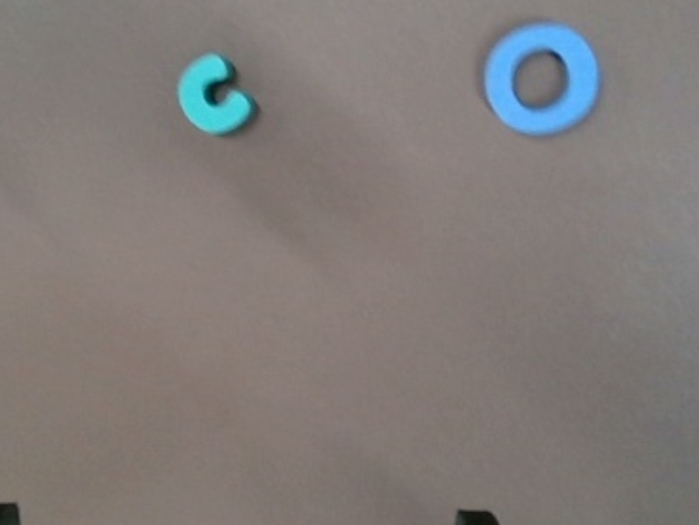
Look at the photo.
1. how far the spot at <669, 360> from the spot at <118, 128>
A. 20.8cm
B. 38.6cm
A.
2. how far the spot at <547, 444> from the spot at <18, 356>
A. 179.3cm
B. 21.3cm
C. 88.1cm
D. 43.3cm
B.
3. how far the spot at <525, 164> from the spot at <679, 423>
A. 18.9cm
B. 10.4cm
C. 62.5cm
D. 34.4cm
B.
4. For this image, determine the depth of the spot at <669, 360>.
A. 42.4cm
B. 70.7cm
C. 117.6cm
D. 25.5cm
D.
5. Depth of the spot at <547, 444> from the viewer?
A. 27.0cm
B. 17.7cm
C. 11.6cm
A.
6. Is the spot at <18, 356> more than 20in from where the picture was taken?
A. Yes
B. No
B.
